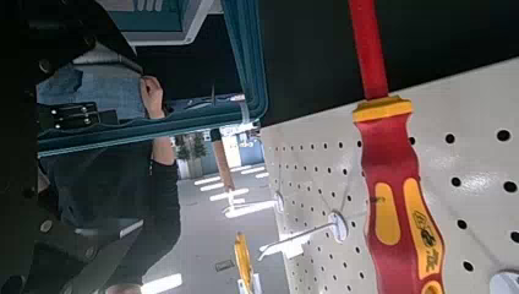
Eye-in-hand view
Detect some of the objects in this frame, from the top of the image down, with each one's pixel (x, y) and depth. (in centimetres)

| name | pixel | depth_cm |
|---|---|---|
| white pegboard | [463, 129] | 16.3 |
| red yellow screwdriver | [405, 244] | 10.7 |

